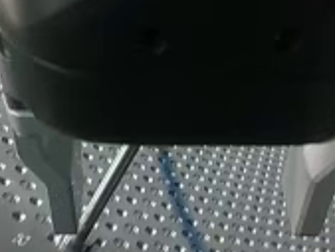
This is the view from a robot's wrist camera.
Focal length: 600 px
camera to the thin upright post at 105,195 distance pls
Options: 28.7 cm | 93.0 cm | 51.6 cm
Answer: 28.7 cm
Estimate how far the spot at 141,111 lies from the thin upright post at 105,195 in the physical scene.
Options: 37.0 cm | 20.4 cm
Answer: 20.4 cm
What is the distance between the camera and the spot at 290,110?
Options: 8.8 cm | 15.0 cm
Answer: 8.8 cm
Report the depth value at the spot at 141,111.
Options: 8.7 cm | 18.4 cm
Answer: 8.7 cm
I want to know how far the spot at 264,60 is from the camera.
Options: 8.2 cm | 11.5 cm
Answer: 8.2 cm
distance from camera to the spot at 38,161?
Options: 14.4 cm | 8.9 cm
Answer: 14.4 cm
